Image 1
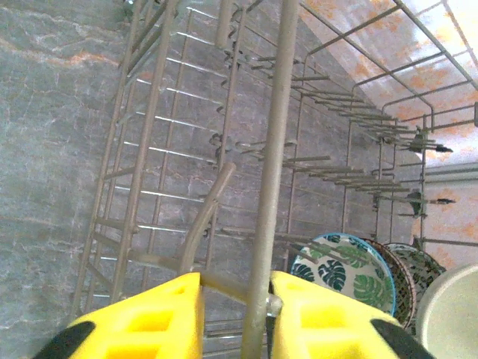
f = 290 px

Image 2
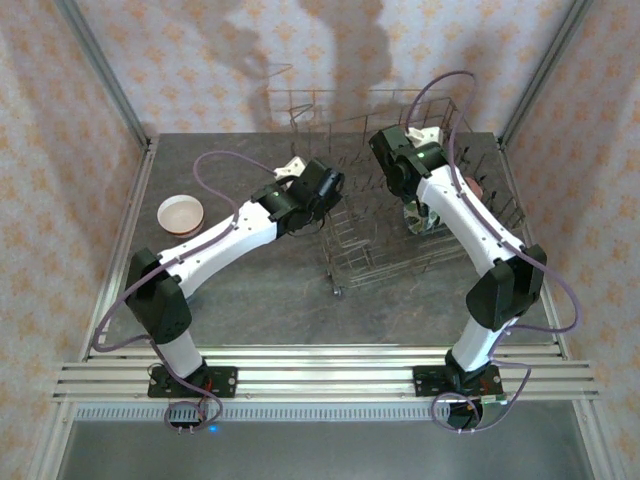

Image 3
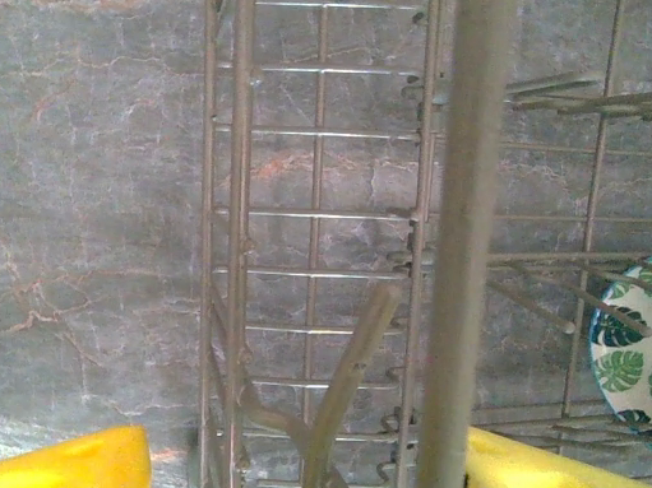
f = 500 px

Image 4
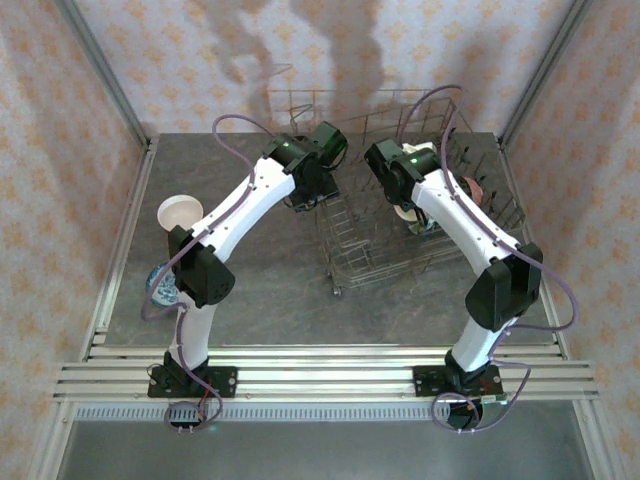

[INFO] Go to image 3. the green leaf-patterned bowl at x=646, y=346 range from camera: 0.325 meters.
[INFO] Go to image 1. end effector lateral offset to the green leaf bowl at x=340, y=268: 0.125 meters to the right.
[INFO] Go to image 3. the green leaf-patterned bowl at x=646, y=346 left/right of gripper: Right.
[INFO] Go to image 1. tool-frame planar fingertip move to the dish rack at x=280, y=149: 0.010 meters to the right and 0.046 meters up.
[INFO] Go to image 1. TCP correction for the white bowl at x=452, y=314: 0.162 meters to the right and 0.116 meters down.
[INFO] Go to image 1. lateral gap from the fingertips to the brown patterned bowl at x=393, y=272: 0.173 meters to the right.
